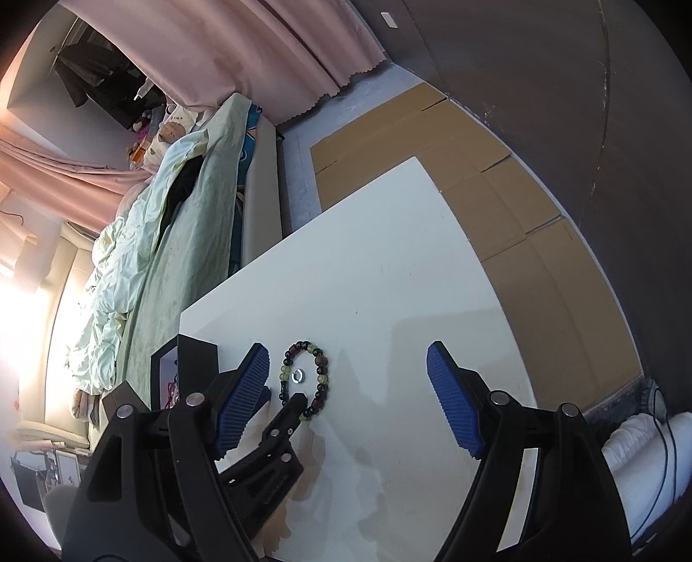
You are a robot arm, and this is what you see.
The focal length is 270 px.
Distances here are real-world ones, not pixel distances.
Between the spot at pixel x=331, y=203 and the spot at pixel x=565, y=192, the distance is 805 millimeters.
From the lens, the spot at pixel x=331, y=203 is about 1000 millimeters away.
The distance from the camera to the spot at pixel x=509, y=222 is 600 millimeters.
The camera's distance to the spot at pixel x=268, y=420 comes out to 230 millimeters.
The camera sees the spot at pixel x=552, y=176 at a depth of 501 millimeters.
